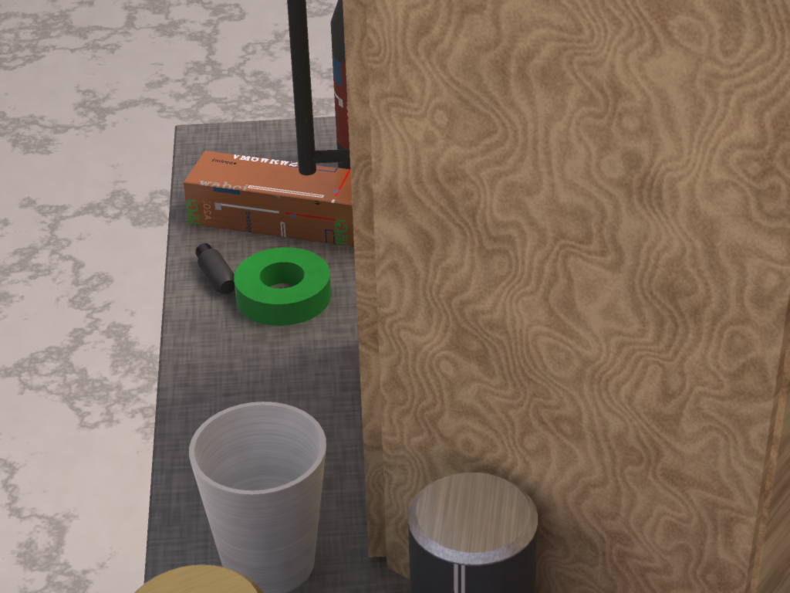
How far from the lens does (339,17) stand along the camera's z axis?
122.5 cm

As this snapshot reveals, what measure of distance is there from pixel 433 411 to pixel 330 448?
199 millimetres

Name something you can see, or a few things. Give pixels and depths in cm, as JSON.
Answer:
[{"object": "plug", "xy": [215, 269], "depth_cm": 120.2}]

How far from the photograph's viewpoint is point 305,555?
0.964m

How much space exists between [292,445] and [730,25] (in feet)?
1.378

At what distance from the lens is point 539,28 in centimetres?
71.2

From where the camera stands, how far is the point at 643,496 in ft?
2.698

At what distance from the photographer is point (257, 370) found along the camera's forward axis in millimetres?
1137

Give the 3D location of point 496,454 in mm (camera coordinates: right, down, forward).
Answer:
(53, 82, 874)

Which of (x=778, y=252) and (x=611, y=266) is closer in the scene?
(x=778, y=252)

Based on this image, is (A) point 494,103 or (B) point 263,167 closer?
(A) point 494,103

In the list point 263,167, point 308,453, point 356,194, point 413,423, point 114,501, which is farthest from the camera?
point 114,501

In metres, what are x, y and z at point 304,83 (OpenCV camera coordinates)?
(-0.054, -0.127, 0.999)

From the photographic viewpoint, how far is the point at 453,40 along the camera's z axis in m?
0.746

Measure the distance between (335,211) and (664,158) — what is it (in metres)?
0.550

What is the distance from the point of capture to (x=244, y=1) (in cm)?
336.8

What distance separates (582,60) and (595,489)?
0.239 meters

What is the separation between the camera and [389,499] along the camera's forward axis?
952mm
